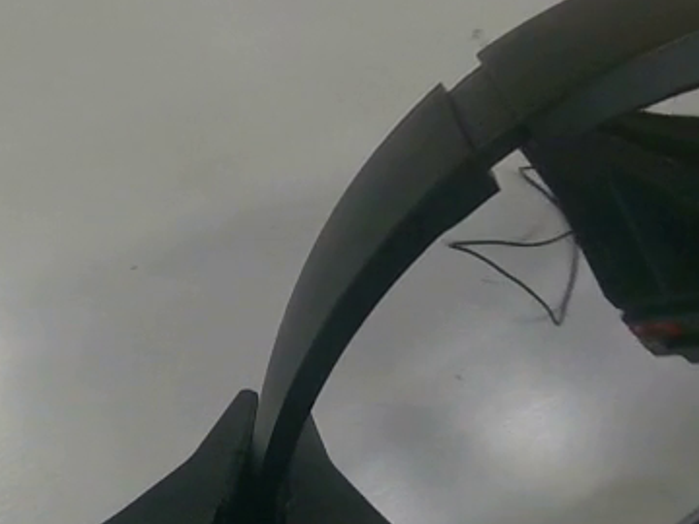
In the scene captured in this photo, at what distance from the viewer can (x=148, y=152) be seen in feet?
1.51

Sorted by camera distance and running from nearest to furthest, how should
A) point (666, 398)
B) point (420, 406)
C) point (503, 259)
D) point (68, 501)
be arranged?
point (68, 501)
point (420, 406)
point (503, 259)
point (666, 398)

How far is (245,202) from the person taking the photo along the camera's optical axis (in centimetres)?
48.4

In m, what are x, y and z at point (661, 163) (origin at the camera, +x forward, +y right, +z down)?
(0.256, 0.101, -0.031)

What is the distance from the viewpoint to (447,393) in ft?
1.74

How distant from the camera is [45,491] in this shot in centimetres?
41.8

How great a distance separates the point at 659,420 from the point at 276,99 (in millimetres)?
383

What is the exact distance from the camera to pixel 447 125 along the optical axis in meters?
0.09

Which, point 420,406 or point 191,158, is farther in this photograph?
point 420,406

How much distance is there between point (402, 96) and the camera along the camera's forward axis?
0.54 metres

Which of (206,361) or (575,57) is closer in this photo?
(575,57)

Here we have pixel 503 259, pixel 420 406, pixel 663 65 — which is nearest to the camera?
pixel 663 65

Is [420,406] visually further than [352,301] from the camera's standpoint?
Yes

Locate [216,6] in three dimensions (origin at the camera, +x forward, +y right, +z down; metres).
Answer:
(0.489, -0.085, -0.161)

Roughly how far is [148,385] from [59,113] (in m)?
0.17

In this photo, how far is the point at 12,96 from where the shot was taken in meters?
0.43

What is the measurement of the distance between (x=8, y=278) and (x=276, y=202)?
0.556 ft

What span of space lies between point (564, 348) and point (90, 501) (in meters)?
0.35

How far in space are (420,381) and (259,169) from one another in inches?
7.04

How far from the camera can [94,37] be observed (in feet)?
1.50

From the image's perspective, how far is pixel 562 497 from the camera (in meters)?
0.56

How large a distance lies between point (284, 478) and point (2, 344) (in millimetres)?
373

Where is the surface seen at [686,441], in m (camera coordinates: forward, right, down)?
(0.613, 0.268, 0.143)
